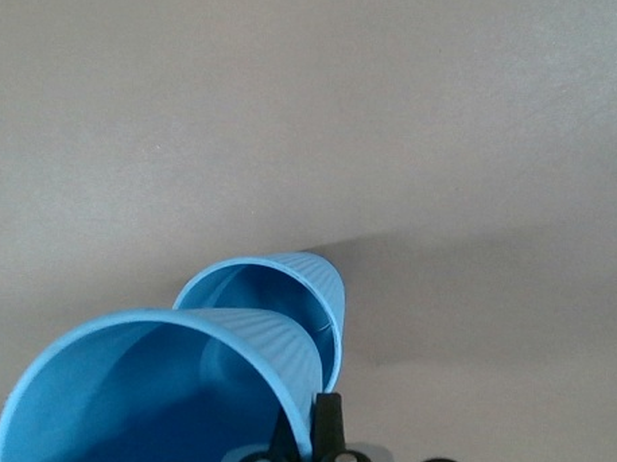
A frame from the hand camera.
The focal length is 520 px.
Prompt: Range to the held cup at (144,419)?
Response: about 191 millimetres

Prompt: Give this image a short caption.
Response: Two blue cups on grey

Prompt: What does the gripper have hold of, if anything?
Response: The gripper has hold of a blue cup by its rim.

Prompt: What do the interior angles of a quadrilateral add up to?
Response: The interior angles of a quadrilateral add up to 360 degrees.

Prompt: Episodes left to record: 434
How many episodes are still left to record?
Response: There are 434 episodes left to record.

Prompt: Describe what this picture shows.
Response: Two blue cups with ridged sides are seen from above against a plain grey surface, with the black tips of a gripper at the nearer one.

